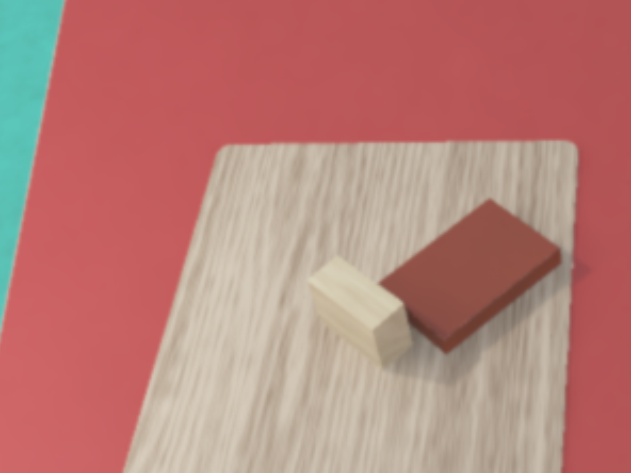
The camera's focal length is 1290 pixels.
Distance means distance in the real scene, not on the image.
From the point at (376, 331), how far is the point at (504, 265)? Approximately 4 inches.
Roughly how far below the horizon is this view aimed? Approximately 48°.
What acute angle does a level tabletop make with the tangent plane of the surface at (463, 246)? Approximately 0°.
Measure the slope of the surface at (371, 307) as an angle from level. Approximately 0°.
